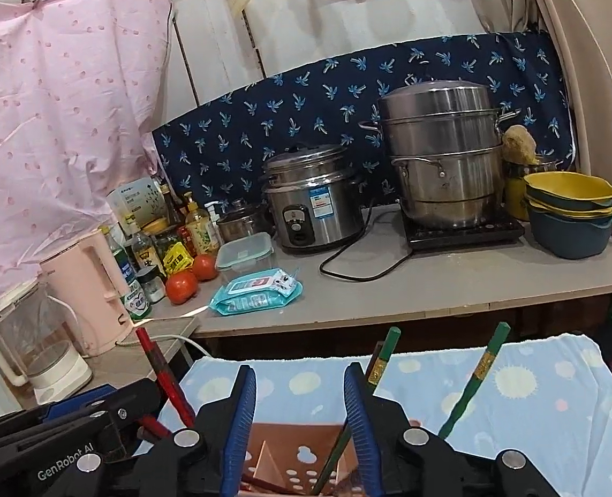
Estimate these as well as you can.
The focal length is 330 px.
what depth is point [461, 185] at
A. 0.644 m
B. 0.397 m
A. 0.644 m
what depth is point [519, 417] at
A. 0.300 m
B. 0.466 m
A. 0.300 m
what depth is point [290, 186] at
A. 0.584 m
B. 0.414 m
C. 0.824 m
C. 0.824 m
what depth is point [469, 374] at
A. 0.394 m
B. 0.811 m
A. 0.394 m
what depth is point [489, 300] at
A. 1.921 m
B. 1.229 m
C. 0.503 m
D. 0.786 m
C. 0.503 m
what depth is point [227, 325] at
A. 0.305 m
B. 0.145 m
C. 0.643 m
C. 0.643 m
